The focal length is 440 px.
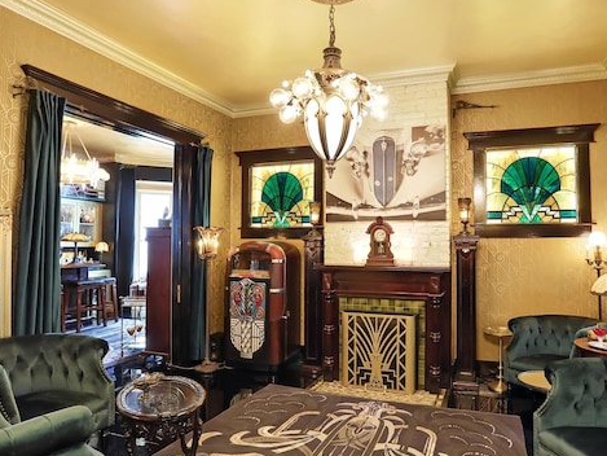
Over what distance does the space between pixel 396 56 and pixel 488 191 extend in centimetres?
183

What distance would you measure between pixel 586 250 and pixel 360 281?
2298 millimetres

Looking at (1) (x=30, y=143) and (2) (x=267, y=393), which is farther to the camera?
(2) (x=267, y=393)

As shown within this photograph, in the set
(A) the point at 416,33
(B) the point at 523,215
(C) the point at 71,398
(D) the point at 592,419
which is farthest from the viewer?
(B) the point at 523,215

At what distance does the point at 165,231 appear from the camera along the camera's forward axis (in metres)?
5.63

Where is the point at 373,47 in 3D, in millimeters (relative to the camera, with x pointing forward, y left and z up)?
(4184, -676, 1732)

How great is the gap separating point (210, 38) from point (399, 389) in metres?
3.90

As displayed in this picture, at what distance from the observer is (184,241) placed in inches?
213

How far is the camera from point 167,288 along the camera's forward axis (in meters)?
5.59

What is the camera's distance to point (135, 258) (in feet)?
29.9

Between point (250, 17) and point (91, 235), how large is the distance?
270 inches

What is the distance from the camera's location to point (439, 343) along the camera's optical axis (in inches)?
176

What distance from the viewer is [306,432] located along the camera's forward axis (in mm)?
3334

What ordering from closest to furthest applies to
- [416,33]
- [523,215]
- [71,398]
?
[71,398] → [416,33] → [523,215]

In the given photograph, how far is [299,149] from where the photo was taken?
5743 millimetres

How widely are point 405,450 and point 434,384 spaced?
1555 mm

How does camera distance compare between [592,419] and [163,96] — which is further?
[163,96]

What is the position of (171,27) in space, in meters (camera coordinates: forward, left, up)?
(3.94, 1.14, 1.74)

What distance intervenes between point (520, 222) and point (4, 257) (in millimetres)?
4803

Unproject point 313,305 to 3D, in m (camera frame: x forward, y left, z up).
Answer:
(5.49, -0.14, -0.96)

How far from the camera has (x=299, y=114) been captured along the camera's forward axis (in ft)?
9.48

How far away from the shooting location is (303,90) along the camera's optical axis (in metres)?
2.71

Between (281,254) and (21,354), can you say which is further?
(281,254)
